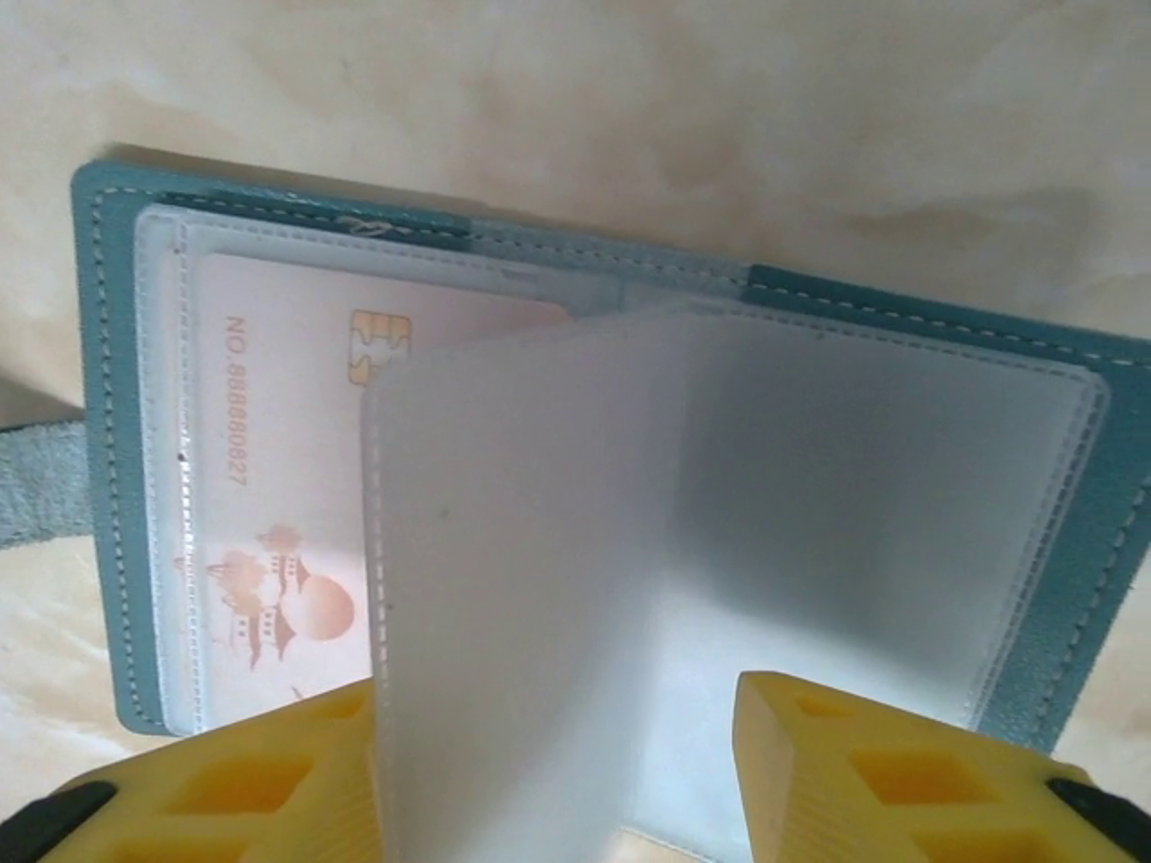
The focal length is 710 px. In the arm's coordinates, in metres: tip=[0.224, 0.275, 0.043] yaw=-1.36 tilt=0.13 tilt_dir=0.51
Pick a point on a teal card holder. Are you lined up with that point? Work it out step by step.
Teal card holder: pixel (108, 360)
Where the gripper would land: (585, 572)
Error right in the picture ≈ -0.074 m
Error up in the picture ≈ 0.040 m
Picture right, in the arm's axes = (cos(yaw), sin(yaw)) = (cos(-1.36), sin(-1.36)) = (0.209, -0.978)
Picture up, in the arm's axes = (-sin(yaw), cos(yaw)) = (0.978, 0.209)
Move = error right * picture right + error up * picture up = -0.074 * (0.209, -0.978) + 0.040 * (0.978, 0.209) = (0.024, 0.081) m
Target = tip + move = (0.224, 0.275) + (0.024, 0.081) = (0.248, 0.356) m
Length of the move = sqrt(0.024^2 + 0.081^2) = 0.084 m
Lined up (within 0.02 m)? 0.084 >= 0.02, so no
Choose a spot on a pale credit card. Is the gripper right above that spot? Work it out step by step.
Pale credit card: pixel (270, 450)
Where the gripper would land: (585, 572)
Error right in the picture ≈ -0.048 m
Error up in the picture ≈ 0.027 m
Picture right, in the arm's axes = (cos(yaw), sin(yaw)) = (cos(-1.36), sin(-1.36)) = (0.209, -0.978)
Picture up, in the arm's axes = (-sin(yaw), cos(yaw)) = (0.978, 0.209)
Move = error right * picture right + error up * picture up = -0.048 * (0.209, -0.978) + 0.027 * (0.978, 0.209) = (0.016, 0.053) m
Target = tip + move = (0.224, 0.275) + (0.016, 0.053) = (0.240, 0.328) m
Length of the move = sqrt(0.016^2 + 0.053^2) = 0.055 m
Lined up (within 0.02 m)? 0.055 >= 0.02, so no
